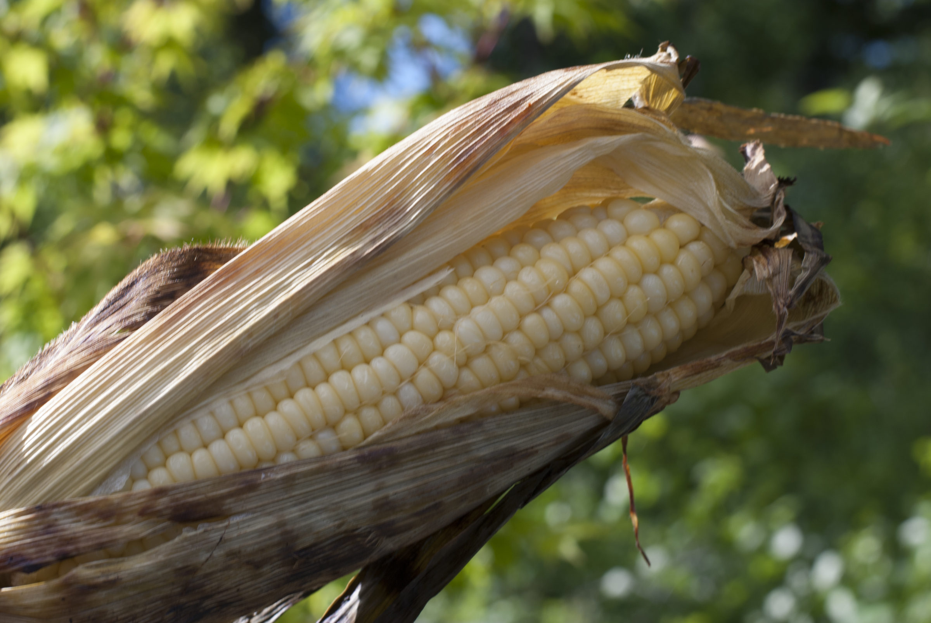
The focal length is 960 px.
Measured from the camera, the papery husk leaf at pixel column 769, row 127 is 239 millimeters away.
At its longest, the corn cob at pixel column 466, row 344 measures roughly 169 millimeters.
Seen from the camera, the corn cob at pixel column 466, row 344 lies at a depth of 203 millimeters.
